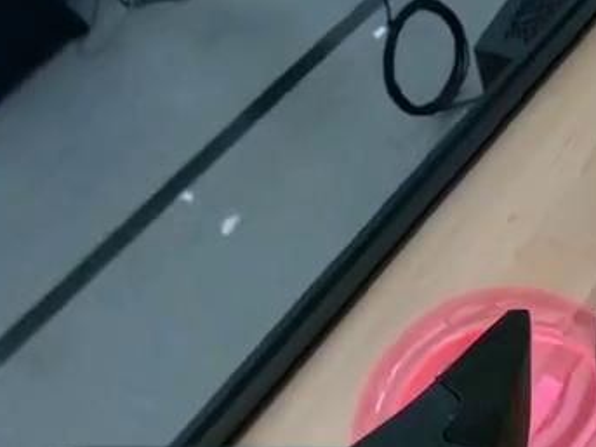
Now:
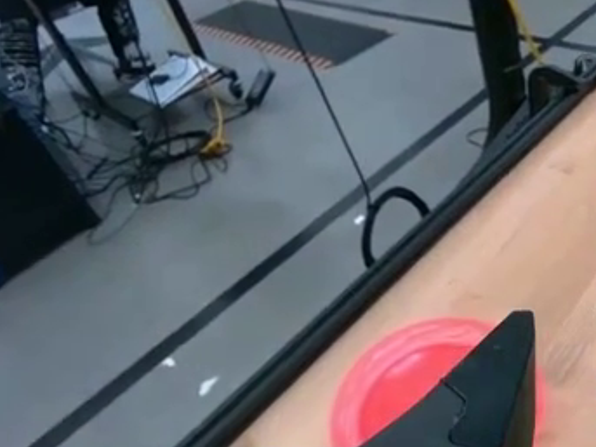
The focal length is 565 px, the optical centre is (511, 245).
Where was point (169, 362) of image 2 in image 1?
[187, 197]
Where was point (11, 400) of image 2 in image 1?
[35, 231]
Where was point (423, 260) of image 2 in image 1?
[471, 175]
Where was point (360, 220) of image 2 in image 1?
[380, 33]
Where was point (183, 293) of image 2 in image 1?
[191, 118]
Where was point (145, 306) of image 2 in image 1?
[152, 133]
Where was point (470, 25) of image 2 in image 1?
out of view
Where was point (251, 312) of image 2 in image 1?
[266, 143]
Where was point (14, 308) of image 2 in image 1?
[17, 130]
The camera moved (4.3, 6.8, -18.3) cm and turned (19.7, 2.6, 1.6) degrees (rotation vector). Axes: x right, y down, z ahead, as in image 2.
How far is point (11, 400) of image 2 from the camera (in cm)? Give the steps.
Match in image 1: (35, 231)
Lens distortion: too large to triangulate
Estimated depth ≈ 155.4 cm
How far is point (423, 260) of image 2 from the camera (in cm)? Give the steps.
Match in image 1: (471, 175)
Lens distortion: small
With the camera's turn undone = (471, 175) rotated by (-19.7, -2.6, -1.6) degrees = (445, 373)
Shift in y = 373 - 260 = 113 px
Pixels from centre = 373 - 245 = 128 px
Depth = (focal length × move down - pixels from centre × move ahead) / shift = (565 × 6.8 - 128 × (-18.3)) / 113 = (3842 - (-2342.4)) / 113 = 6184.4 / 113 = 54.7 cm
